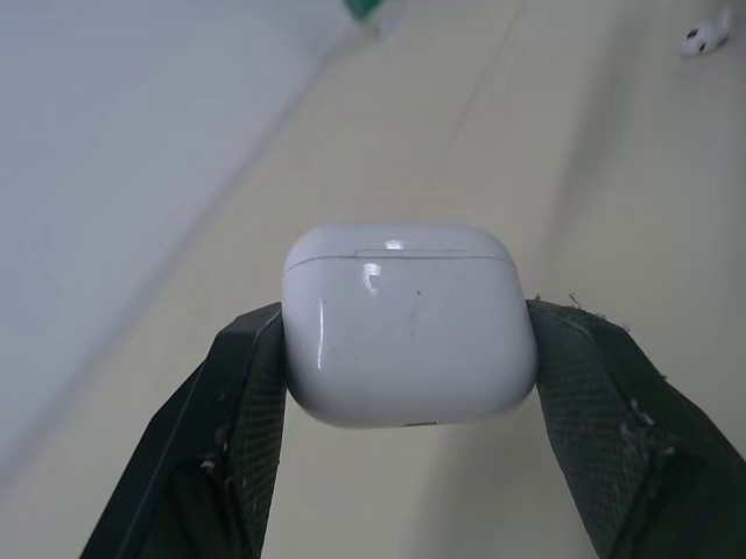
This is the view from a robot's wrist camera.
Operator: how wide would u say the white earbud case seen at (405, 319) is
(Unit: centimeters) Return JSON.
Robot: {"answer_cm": 4.9}
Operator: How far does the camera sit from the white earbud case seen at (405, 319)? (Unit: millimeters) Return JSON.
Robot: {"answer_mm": 87}
